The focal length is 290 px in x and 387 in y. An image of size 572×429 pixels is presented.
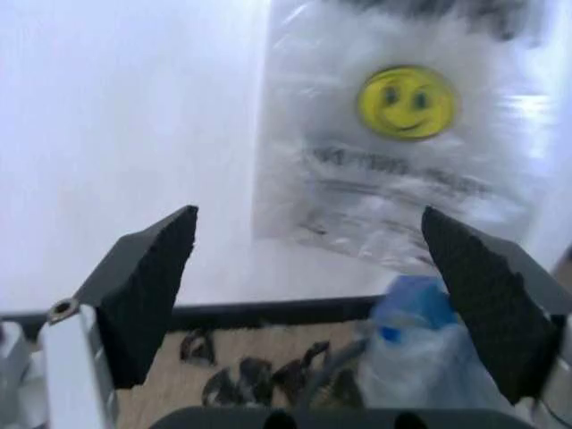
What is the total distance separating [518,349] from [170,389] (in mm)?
499

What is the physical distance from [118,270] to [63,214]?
0.387 m

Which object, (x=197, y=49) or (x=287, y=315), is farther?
(x=287, y=315)

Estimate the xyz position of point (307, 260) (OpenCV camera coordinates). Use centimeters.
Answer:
(3.8, 5.5, 49.3)

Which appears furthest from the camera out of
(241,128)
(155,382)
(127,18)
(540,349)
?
(155,382)

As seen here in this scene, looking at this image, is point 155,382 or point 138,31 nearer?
point 138,31

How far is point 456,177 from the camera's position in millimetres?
335

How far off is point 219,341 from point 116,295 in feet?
1.594

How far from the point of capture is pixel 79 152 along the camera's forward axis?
34.4 cm

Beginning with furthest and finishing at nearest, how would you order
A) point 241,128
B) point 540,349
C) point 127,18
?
point 241,128
point 127,18
point 540,349

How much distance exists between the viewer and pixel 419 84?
0.319 m

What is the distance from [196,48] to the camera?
0.308 metres

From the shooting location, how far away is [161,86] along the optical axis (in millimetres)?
322

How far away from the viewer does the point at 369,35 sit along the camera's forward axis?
295 mm

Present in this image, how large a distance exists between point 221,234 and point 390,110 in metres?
0.265

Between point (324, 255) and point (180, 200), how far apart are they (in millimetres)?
241

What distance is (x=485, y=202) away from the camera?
12.97 inches

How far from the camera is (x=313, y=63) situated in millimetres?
299

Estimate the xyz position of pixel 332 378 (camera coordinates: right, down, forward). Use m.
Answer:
(0.085, 0.214, 0.514)

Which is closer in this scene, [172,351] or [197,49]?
[197,49]

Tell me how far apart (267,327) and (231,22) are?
0.404 m

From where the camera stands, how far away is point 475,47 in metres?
0.293

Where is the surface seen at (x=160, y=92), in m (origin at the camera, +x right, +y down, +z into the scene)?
(-0.140, -0.105, 0.324)
